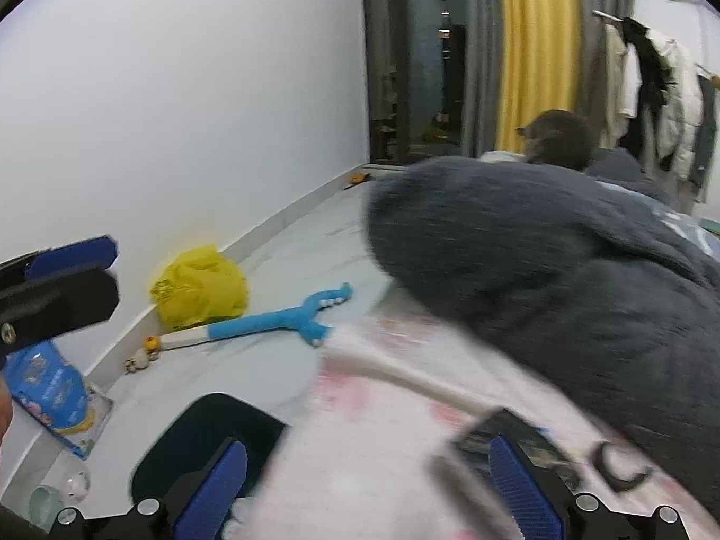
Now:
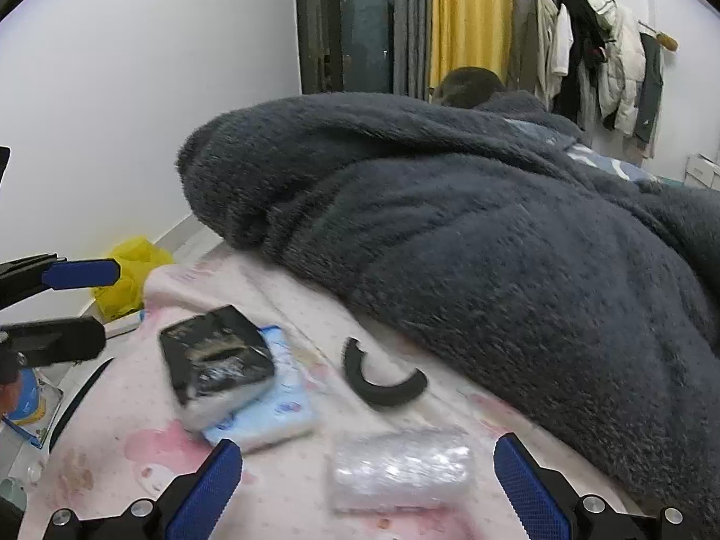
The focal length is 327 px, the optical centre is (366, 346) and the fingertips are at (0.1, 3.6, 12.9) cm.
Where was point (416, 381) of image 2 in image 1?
[646, 475]
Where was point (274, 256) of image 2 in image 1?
[492, 336]
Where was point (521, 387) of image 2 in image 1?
[695, 475]
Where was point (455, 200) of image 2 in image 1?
[665, 318]
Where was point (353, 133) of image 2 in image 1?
[592, 232]
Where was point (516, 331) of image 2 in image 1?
[704, 439]
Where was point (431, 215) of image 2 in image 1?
[655, 334]
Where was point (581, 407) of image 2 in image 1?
out of view
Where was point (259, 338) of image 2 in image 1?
[552, 448]
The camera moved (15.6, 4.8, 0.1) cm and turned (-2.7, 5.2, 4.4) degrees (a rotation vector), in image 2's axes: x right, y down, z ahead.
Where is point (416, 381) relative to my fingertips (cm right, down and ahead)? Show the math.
In image 1: (646, 475)
Lens distortion: too large to triangulate
Depth by eye ≈ 16.6 cm
Right of the camera = (x − centre x) × depth / focal length = (416 − 366) × 16.6 / 327 = 2.5 cm
Down from the camera = (y − centre y) × depth / focal length = (381 − 346) × 16.6 / 327 = 1.8 cm
Offset = (right, down, depth) − fingertips = (2.5, 1.8, 16.6) − (0.1, 3.6, 12.9) = (2.4, -1.8, 3.7) cm
Would closing now pinch that exact spot? no
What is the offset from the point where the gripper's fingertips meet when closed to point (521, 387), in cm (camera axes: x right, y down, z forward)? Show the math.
In image 1: (695, 475)
Lens distortion: too large to triangulate
Depth by eye ≈ 15.8 cm
Right of the camera ≈ 8.1 cm
Down from the camera ≈ 2.2 cm
Offset = (right, down, depth) − fingertips = (8.1, 2.2, 15.8) − (0.1, 3.6, 12.9) = (8.0, -1.4, 2.9) cm
Would closing now pinch that exact spot? no
